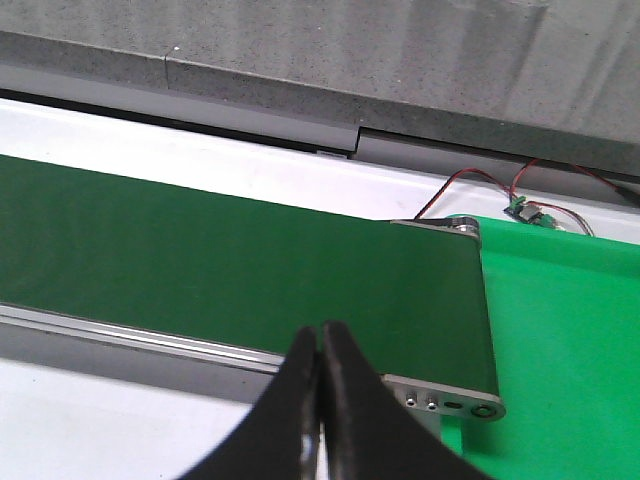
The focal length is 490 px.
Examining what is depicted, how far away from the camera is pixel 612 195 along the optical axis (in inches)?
23.07

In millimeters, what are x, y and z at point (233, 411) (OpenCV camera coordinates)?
(-60, 133, 360)

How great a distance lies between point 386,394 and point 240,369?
0.270 m

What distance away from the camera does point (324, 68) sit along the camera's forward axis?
57.1cm

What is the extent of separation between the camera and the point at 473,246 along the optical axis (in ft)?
1.350

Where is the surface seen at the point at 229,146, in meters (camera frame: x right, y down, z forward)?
(-0.106, -0.099, 0.597)

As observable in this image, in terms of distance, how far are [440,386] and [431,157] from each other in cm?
33.6

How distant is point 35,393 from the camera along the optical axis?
1.158 feet

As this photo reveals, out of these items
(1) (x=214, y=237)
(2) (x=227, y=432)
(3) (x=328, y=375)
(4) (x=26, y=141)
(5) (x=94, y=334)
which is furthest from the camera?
(4) (x=26, y=141)

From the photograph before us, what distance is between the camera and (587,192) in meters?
0.587

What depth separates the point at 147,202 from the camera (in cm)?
41.0

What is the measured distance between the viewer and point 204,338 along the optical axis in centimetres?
32.2

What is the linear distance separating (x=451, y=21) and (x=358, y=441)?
77.1cm

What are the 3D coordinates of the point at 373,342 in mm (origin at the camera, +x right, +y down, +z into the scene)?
(38, 77, 333)

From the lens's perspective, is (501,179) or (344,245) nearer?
(344,245)

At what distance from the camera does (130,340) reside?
1.064 feet

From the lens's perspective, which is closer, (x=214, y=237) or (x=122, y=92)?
(x=214, y=237)

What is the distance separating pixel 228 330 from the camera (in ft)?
1.076

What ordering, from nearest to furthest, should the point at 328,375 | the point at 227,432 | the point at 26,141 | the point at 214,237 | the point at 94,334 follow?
the point at 328,375 < the point at 94,334 < the point at 227,432 < the point at 214,237 < the point at 26,141

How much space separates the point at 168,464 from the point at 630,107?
1.994ft

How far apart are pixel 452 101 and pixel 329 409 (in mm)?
511

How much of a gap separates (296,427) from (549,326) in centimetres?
42.8

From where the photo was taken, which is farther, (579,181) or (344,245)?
(579,181)
